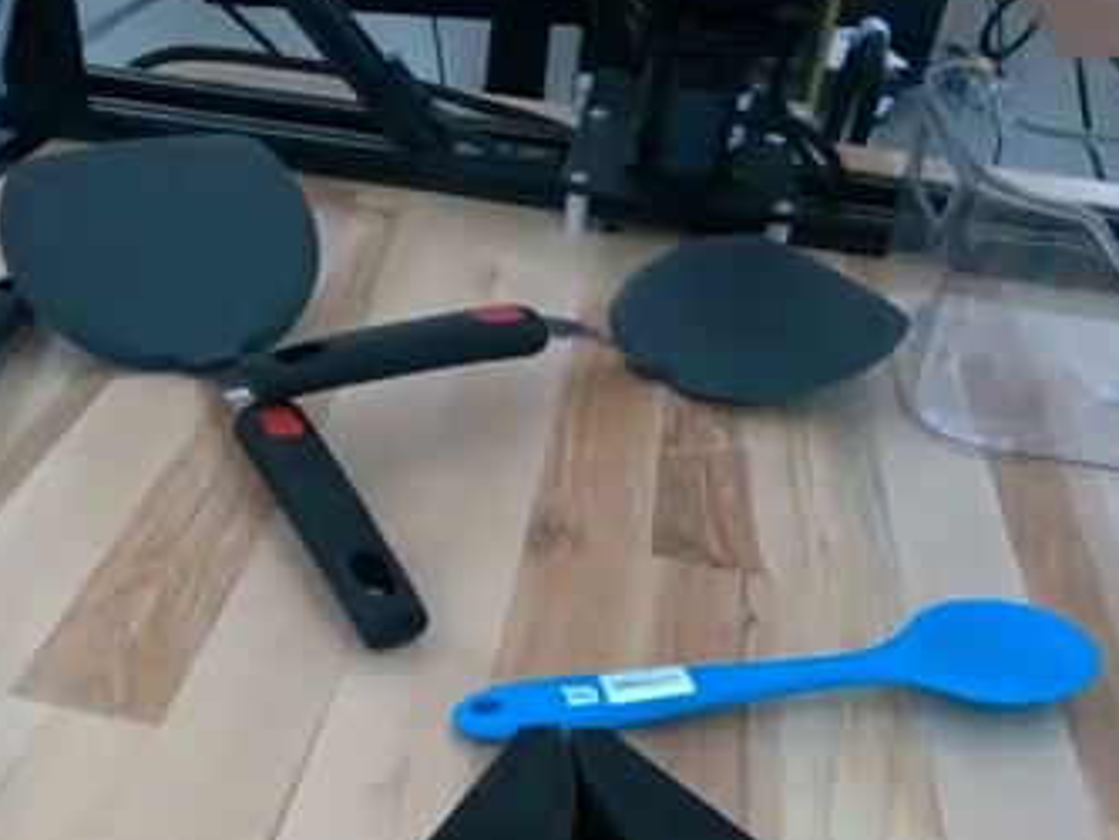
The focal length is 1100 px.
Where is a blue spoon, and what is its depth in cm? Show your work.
Position in the image: (784, 680)
Endpoints: (500, 684), (1097, 647)
Size in the image = √((1097 - 500)² + (684 - 647)²) = 598 px
Real size ≈ 18.8 cm
Distance from the camera = focal length × real size / size in the image = 1100 × 18.8 / 598 = 34.6 cm
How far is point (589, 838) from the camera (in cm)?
8.3
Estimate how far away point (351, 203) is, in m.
0.590
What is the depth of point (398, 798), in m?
0.294
